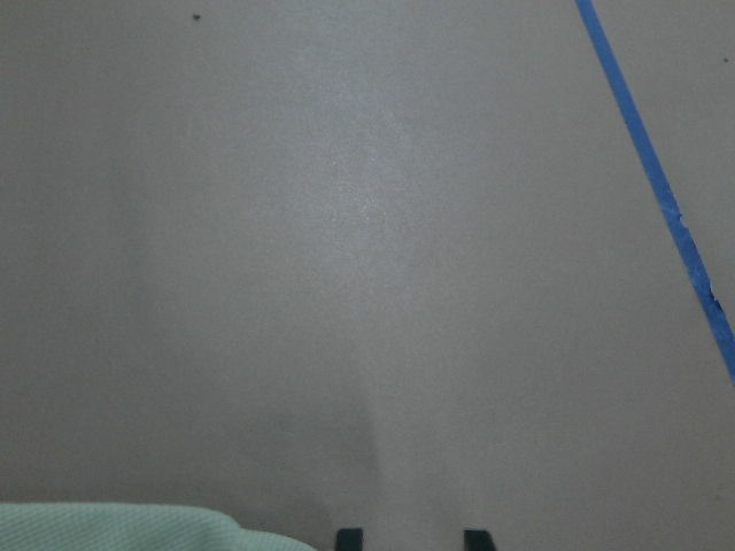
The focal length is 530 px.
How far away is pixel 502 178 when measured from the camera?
0.260 meters

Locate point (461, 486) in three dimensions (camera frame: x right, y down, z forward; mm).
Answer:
(36, 84, 210)

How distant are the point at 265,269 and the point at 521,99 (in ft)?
0.528

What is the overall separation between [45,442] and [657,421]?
0.247 m

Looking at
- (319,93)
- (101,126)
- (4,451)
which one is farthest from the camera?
(319,93)

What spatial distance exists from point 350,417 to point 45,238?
0.147 metres

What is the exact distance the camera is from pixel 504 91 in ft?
0.912

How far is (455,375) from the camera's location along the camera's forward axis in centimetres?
22.4

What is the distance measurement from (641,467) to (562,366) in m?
0.051

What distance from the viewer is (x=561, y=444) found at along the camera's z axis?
0.724 ft

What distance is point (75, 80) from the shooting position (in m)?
0.247

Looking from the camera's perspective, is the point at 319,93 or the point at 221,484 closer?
the point at 221,484

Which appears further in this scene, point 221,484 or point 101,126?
point 101,126

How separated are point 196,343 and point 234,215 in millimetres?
59

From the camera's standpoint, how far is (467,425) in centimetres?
21.8

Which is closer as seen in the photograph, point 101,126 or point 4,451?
point 4,451

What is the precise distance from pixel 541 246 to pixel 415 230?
6.1cm

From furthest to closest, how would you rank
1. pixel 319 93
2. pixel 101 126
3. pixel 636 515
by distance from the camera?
pixel 319 93 → pixel 101 126 → pixel 636 515

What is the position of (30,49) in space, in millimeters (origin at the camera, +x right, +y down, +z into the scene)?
(-160, -106, 250)

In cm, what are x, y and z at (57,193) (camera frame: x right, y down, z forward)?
(-13.3, -3.5, 22.8)

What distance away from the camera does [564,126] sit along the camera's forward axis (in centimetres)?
27.6

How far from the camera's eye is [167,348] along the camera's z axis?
0.697ft

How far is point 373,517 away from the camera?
0.662 ft
